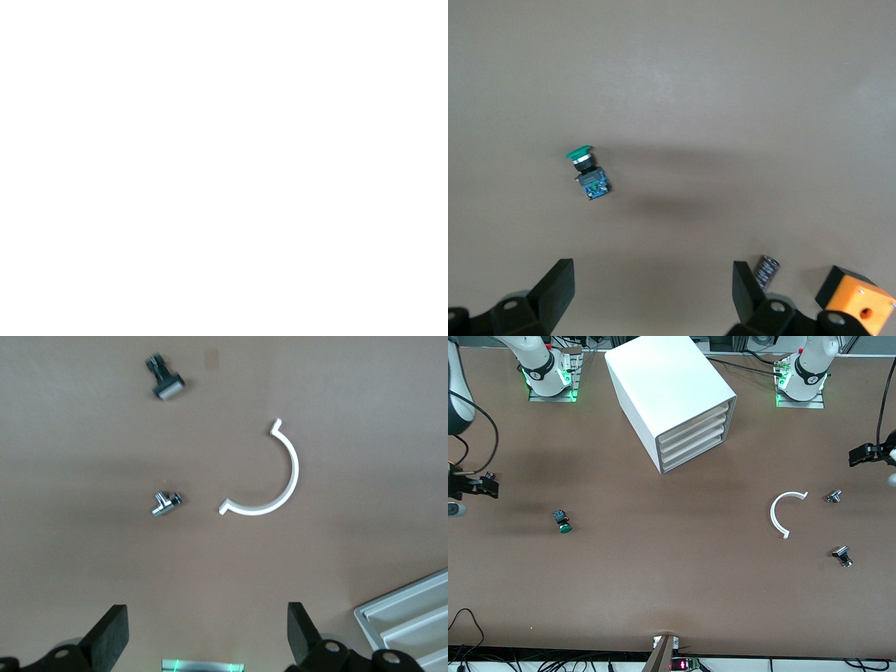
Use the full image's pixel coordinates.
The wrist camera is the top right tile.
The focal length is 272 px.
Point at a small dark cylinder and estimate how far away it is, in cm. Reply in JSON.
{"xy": [767, 269], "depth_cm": 45.3}
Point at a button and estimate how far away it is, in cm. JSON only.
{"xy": [592, 175], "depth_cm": 40.3}
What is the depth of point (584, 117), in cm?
41.5
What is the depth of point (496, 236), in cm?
44.6
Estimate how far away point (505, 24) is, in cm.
38.6
